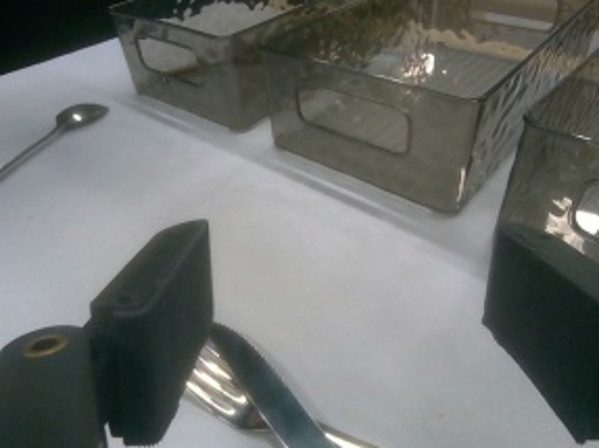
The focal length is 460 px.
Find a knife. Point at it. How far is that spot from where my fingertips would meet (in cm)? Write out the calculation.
Where the fingertips would meet: at (344, 245), depth ≈ 11.2 cm
Knife: at (297, 432), depth ≈ 16.9 cm
Ahead = object depth - fingertip depth = 16.9 - 11.2 = 5.7 cm
Right of the fingertips ≈ -1.3 cm
Down from the fingertips ≈ 7.3 cm
Total distance = sqrt(ahead^2 + right^2 + down^2) = sqrt(5.7^2 + (-1.3)^2 + 7.3^2) = 9.4 cm
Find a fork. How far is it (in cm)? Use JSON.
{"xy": [218, 392], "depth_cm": 19.4}
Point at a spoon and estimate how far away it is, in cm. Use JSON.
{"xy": [80, 113], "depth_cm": 39.6}
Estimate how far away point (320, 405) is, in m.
0.189
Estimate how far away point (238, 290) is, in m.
0.239
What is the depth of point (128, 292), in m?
0.068
